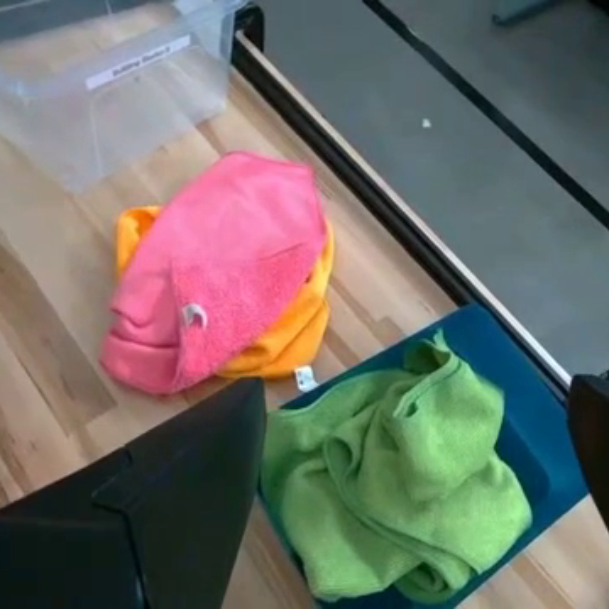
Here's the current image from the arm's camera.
If the robot picked up the lime green towel @ 393,493, it would carry it to the blue bin @ 537,454 by moving it to the right in the frame.
Toward the pink towel @ 224,259, the lime green towel @ 393,493 must move in the image in this vertical direction: up.
Compared with the blue bin @ 537,454, the pink towel @ 224,259 sits to the left in the photo.
The answer for where the pink towel @ 224,259 is vertically in the image relative to the blue bin @ 537,454 is up.
